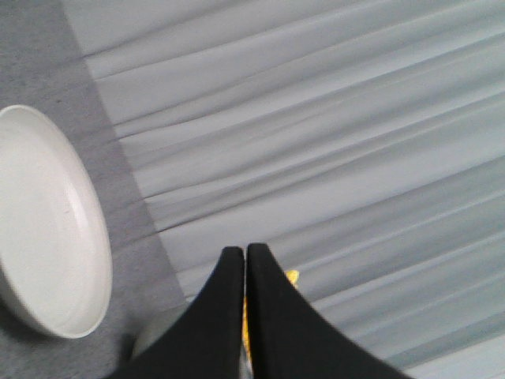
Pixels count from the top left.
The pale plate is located 11.7 inches from the end effector's fingertips.
